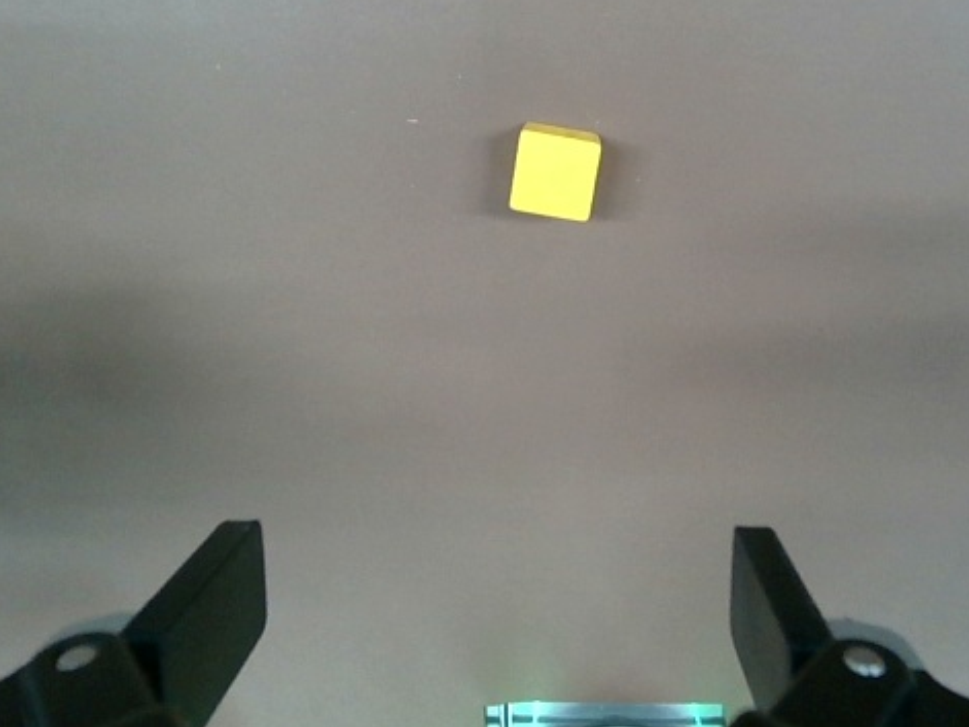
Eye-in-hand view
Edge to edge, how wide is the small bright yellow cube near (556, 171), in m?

Somewhere near 0.049 m.

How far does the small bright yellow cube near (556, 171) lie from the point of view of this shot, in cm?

I'd estimate 47.6 cm.

